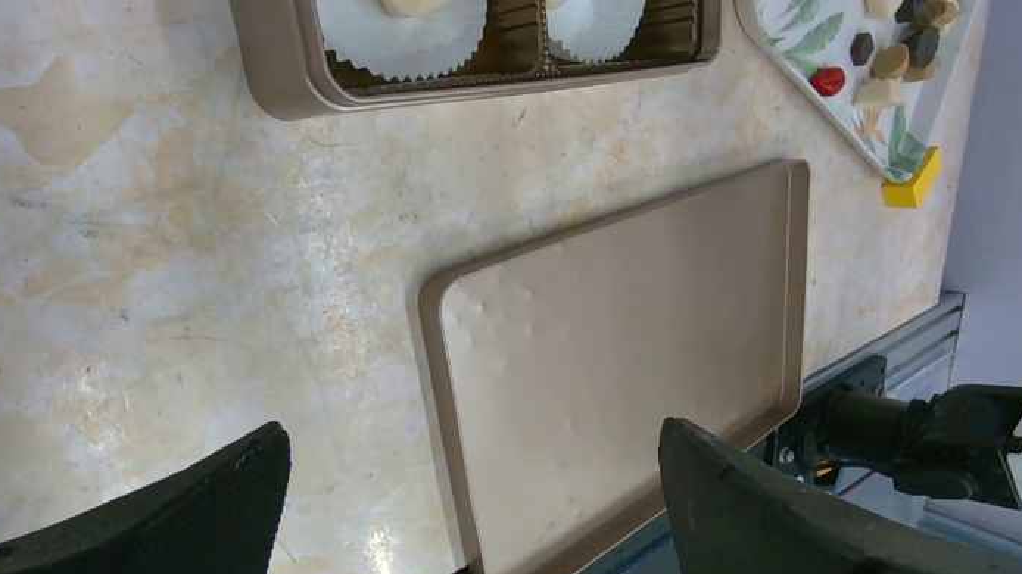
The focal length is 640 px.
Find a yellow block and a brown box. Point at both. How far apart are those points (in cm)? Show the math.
Yellow block: pixel (915, 180), depth ≈ 53.3 cm
Brown box: pixel (283, 91), depth ≈ 21.0 cm
Gap across the image ≈ 44.0 cm
Depth gap = 53.3 - 21.0 = 32.3 cm
Total distance = √(gap across the image² + depth gap²) = √(44.0² + 32.3²) = 54.6 cm
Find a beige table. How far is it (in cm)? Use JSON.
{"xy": [62, 295], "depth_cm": 20.9}
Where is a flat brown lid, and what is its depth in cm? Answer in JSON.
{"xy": [620, 370], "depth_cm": 38.9}
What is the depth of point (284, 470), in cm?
14.6
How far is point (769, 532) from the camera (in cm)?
9.3
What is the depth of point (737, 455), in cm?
11.6
